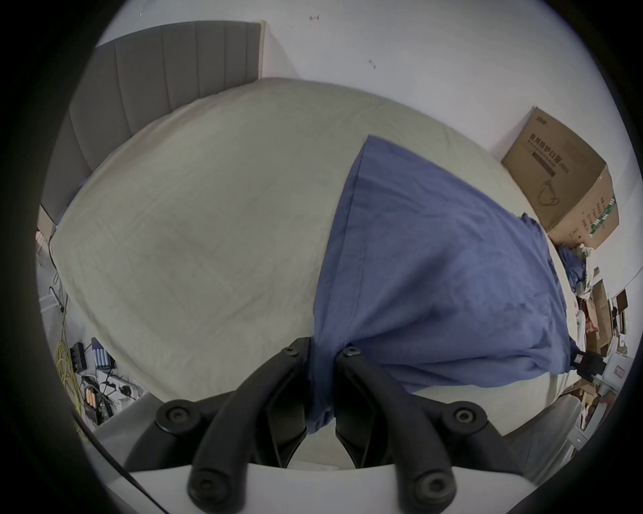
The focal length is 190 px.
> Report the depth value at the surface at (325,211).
19.2 centimeters
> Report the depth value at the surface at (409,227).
20.0 centimeters
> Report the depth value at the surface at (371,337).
13.2 centimeters
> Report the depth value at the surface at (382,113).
46.4 centimeters
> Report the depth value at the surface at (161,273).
12.9 centimeters
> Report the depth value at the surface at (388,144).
31.5 centimeters
